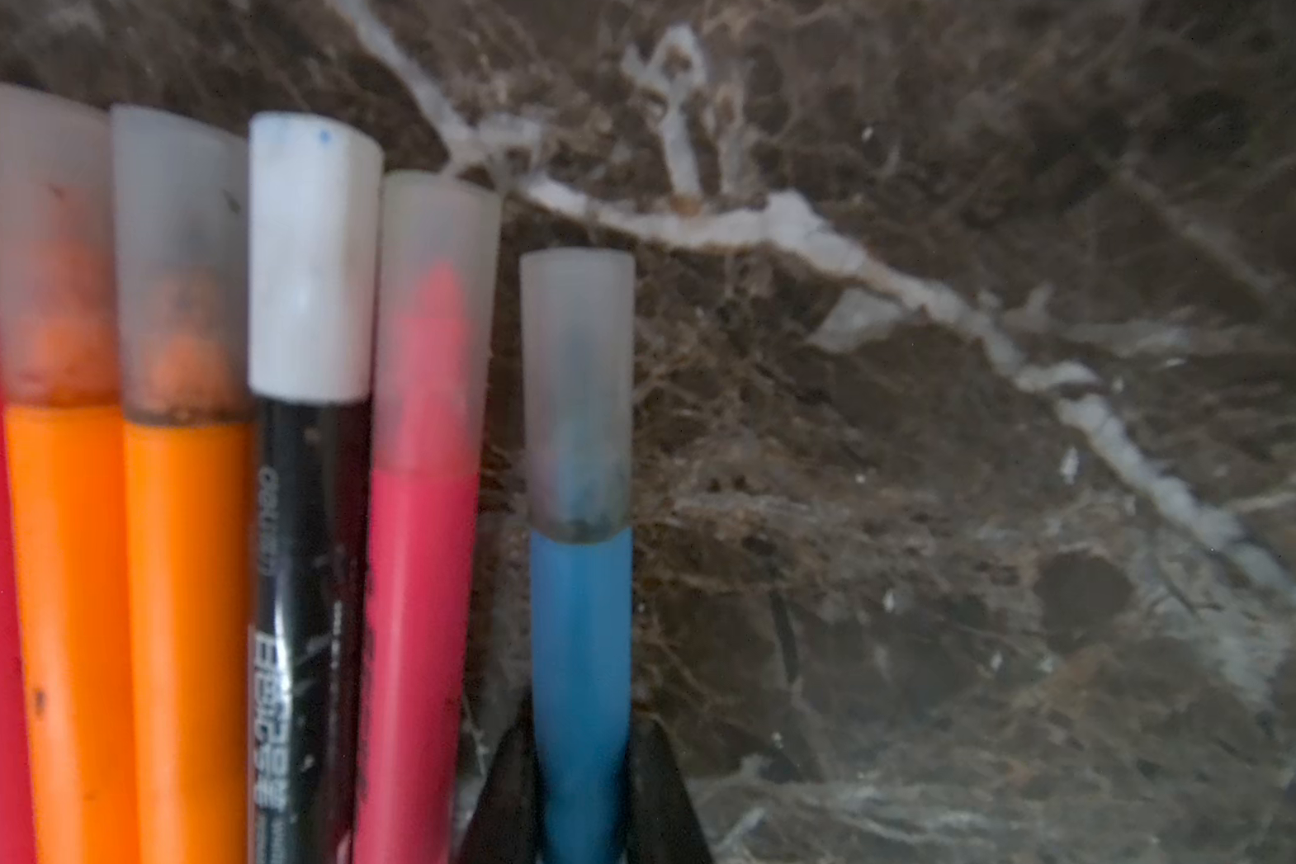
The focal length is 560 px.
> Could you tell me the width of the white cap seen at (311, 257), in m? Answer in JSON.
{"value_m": 0.016}
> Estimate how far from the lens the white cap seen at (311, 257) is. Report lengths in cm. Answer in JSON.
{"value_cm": 6.8}
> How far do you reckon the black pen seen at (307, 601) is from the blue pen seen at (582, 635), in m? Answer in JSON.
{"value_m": 0.038}
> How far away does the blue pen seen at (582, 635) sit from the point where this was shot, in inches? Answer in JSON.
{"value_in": 3.0}
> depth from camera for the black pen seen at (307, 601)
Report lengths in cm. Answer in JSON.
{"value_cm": 7.7}
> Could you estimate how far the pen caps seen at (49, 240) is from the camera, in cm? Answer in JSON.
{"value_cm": 6.9}
